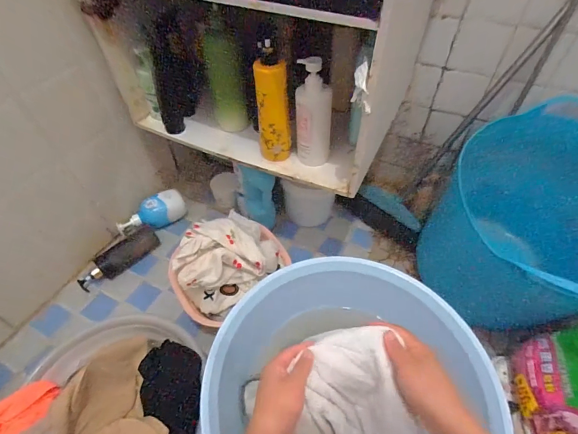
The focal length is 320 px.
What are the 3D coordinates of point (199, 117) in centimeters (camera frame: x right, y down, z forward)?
(-22.1, -24.5, 79.4)

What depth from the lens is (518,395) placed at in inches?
24.65

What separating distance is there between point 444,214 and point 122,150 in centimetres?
94.3

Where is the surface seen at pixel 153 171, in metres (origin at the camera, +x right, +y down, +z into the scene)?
(-0.452, -0.151, 1.068)

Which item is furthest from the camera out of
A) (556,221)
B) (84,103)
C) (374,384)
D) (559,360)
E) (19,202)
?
(84,103)

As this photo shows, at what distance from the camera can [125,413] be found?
58.4 centimetres

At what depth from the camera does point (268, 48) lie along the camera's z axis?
0.557 meters

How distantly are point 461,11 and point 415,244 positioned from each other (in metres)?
0.591

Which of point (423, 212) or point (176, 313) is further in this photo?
point (423, 212)

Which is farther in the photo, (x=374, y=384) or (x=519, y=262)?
(x=519, y=262)

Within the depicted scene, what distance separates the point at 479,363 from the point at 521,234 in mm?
407

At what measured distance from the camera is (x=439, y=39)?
0.788 metres

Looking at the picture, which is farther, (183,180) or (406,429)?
(183,180)

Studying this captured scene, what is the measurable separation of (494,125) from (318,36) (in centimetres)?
50.8

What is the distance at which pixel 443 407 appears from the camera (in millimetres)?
321

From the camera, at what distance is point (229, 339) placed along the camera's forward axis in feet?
1.580

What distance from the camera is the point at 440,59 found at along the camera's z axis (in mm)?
813

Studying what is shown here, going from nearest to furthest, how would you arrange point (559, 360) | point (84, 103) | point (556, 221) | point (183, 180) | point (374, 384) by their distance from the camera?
point (374, 384) < point (559, 360) < point (556, 221) < point (84, 103) < point (183, 180)

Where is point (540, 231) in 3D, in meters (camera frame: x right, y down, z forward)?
(0.543, 0.031, 0.693)

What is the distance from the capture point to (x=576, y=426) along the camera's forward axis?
51.8cm

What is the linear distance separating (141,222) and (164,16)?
562mm

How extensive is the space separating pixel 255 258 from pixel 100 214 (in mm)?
563

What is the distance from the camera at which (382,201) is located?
101.1cm
